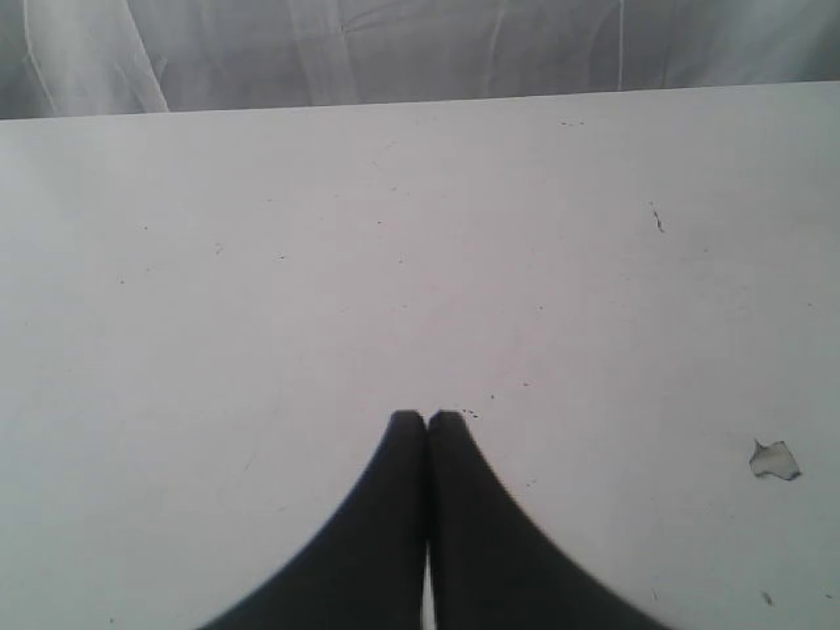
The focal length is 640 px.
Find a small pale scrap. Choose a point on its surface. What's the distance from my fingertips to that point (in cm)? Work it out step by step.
Where the fingertips would meet: pixel (427, 458), depth ≈ 12.0 cm
Small pale scrap: pixel (776, 461), depth ≈ 29.9 cm
Ahead = object depth − fingertip depth = 29.9 − 12.0 = 17.9 cm
Right of the fingertips ≈ 16.2 cm
Down from the fingertips ≈ 4.8 cm
Distance = √(ahead² + right² + down²) = √(17.9² + 16.2² + 4.8²) = 24.6 cm
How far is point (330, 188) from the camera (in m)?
0.551
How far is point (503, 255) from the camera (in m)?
0.450
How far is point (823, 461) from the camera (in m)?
0.297
